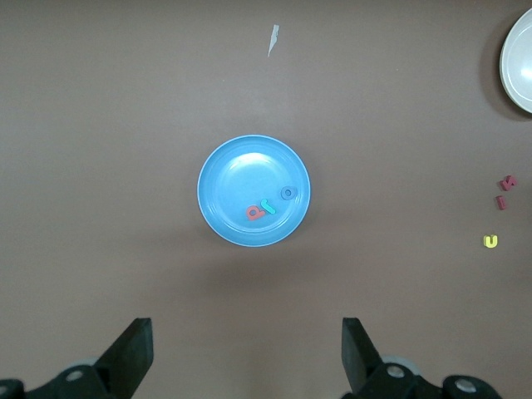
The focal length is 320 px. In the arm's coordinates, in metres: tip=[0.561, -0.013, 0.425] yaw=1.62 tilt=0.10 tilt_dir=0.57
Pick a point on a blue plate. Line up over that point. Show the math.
Blue plate: at (253, 182)
Spot straight below the gripper: (251, 197)
Offset right in the picture ≈ 0.005 m
Offset up in the picture ≈ 0.027 m
Picture right, in the arm's axes = (cos(yaw), sin(yaw)) = (cos(1.62), sin(1.62)) = (-0.049, 0.999)
Picture up, in the arm's axes = (-sin(yaw), cos(yaw)) = (-0.999, -0.049)
Move = offset right * picture right + offset up * picture up = 0.005 * (-0.049, 0.999) + 0.027 * (-0.999, -0.049) = (-0.027, 0.004) m
Target = tip + move = (0.561, -0.013) + (-0.027, 0.004) = (0.534, -0.009) m
Distance to move = sqrt((-0.027)^2 + 0.004^2) = 0.027 m
Lined up before the move (within 0.02 m)? 0.027 >= 0.02, so no
